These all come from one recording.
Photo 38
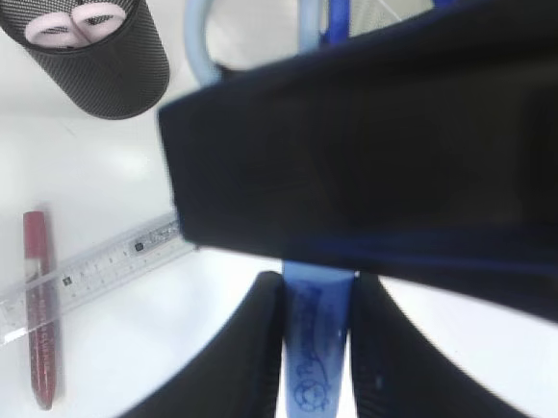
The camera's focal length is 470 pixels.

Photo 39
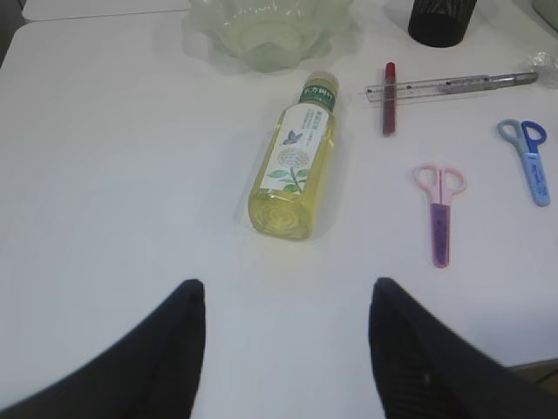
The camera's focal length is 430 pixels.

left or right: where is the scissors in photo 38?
left
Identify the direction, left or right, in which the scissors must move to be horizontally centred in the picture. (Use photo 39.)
left
